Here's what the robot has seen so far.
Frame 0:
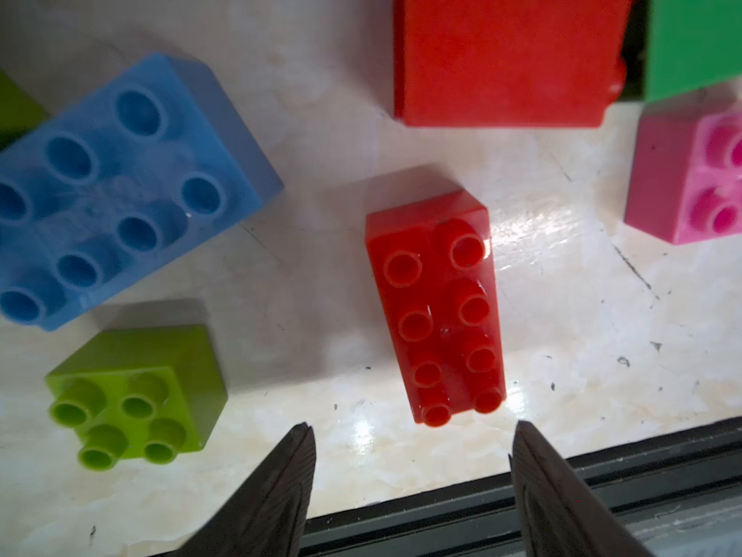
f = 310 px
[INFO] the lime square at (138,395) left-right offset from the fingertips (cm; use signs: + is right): -7.0
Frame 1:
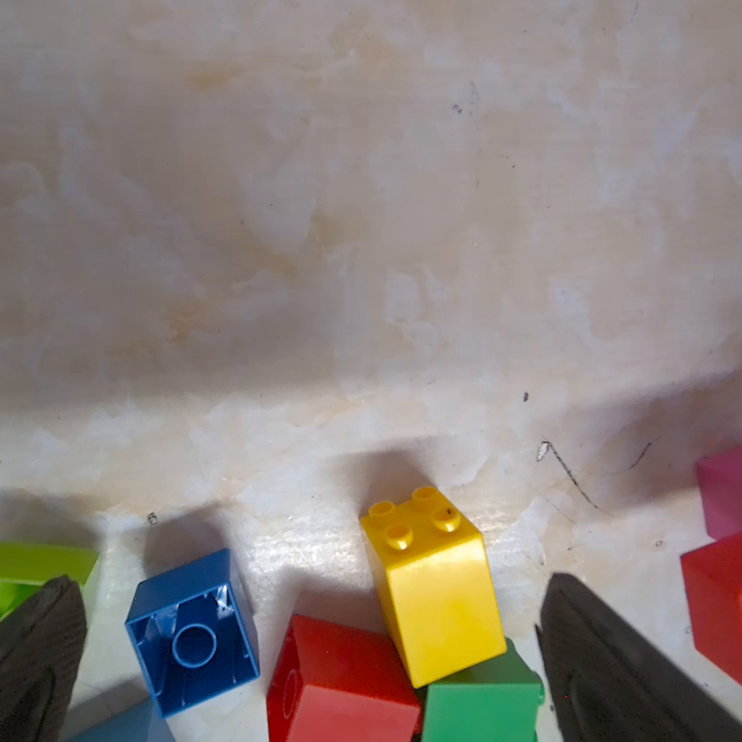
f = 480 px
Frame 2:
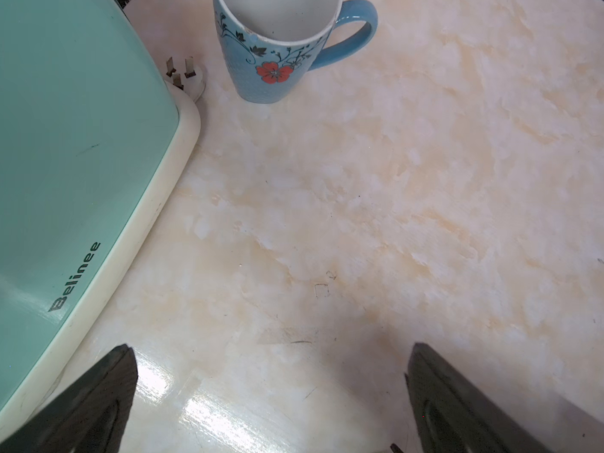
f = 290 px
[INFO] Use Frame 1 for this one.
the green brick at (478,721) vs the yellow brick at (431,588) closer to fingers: yellow brick
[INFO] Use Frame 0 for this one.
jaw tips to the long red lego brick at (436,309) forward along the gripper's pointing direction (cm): 0.9
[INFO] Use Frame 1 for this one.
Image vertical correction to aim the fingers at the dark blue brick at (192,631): down
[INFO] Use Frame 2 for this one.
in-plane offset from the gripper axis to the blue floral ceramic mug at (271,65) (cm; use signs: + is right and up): [0.3, 7.7]
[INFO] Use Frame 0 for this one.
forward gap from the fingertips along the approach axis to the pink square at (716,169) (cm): 2.1
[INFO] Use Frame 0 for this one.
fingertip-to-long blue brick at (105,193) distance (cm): 9.5
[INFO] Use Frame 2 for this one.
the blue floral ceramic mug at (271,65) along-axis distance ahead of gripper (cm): 14.3
